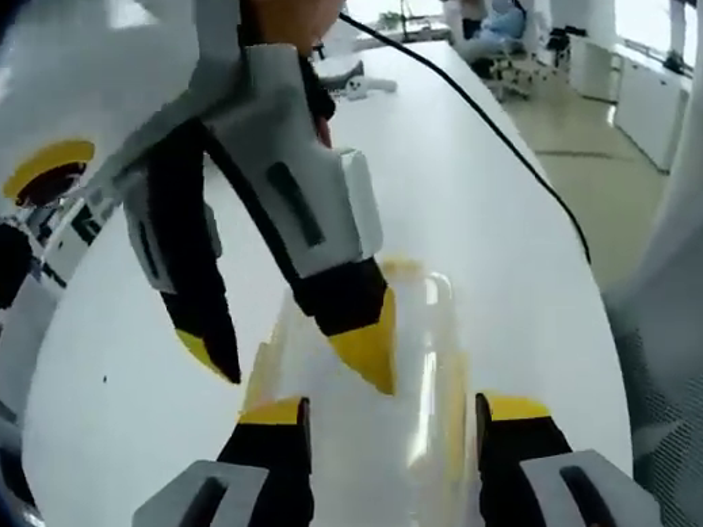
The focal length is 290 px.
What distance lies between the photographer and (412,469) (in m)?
0.153

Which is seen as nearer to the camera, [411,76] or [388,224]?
[388,224]

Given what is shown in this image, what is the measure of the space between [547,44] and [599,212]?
10.180ft

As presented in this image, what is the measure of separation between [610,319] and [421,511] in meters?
0.223

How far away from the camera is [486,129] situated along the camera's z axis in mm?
405

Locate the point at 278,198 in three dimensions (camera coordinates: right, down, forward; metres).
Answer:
(-0.021, -0.018, 0.078)

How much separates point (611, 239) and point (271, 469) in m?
1.718

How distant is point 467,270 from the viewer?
9.59 inches

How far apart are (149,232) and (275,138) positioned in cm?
8.0

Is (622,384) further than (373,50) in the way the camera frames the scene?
No

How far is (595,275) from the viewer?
3.233 feet

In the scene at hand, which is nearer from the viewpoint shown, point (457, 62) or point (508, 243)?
point (508, 243)

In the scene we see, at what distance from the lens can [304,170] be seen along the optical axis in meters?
0.074

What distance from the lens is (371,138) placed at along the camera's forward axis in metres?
0.463

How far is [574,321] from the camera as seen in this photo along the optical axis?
0.587ft

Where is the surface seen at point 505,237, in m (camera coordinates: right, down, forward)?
(0.151, -0.026, 0.254)

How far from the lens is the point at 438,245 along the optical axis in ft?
0.890

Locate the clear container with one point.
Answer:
(369, 412)
